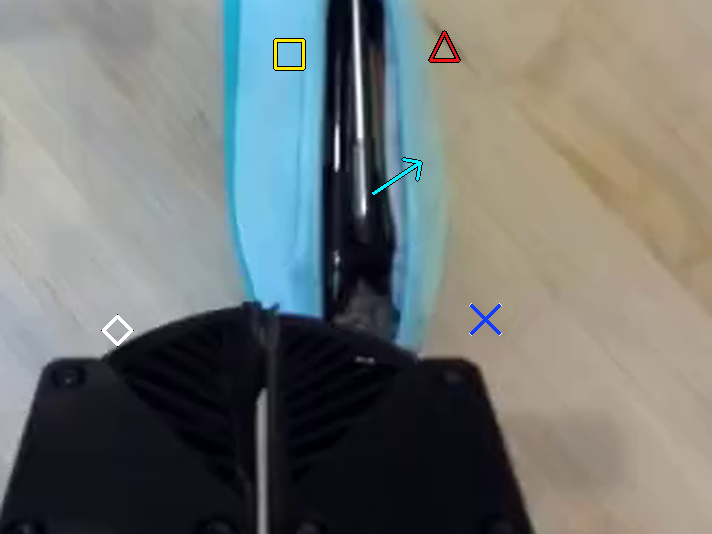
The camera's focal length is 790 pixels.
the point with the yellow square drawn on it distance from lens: 11.6 in
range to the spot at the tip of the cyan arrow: 12.1 in
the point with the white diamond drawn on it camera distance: 13.6 in
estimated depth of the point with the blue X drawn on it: 14.3 in
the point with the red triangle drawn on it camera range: 15.0 in
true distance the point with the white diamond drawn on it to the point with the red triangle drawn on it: 8.0 in
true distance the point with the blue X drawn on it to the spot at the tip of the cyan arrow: 3.6 in
